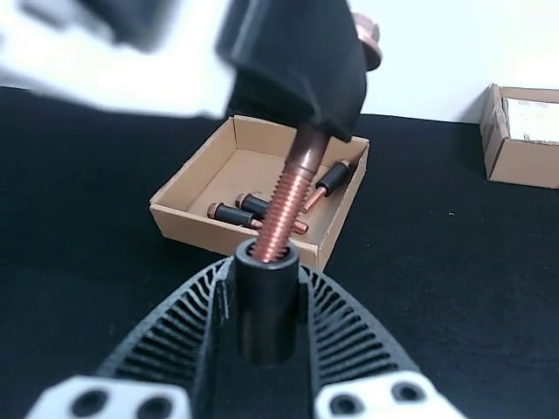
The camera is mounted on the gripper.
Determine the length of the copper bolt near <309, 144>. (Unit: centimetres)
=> 4.2cm.
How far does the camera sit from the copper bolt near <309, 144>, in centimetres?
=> That's 11.8cm.
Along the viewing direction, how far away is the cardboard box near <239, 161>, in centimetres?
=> 45.4cm, roughly.
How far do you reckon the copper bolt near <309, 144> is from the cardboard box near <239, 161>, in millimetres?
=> ~341mm
